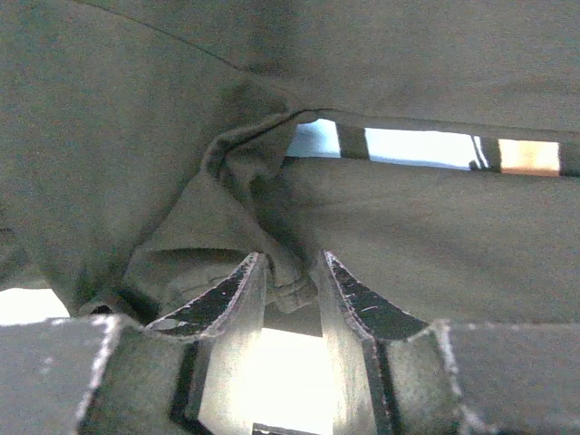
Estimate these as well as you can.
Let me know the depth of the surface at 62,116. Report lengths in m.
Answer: 0.173 metres
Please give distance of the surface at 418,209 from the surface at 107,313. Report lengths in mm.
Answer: 176 millimetres
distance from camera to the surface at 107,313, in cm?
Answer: 19.8 centimetres
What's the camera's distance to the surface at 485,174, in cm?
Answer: 15.8 centimetres
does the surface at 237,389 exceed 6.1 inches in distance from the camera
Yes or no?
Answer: No
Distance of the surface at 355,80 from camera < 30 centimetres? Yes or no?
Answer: Yes
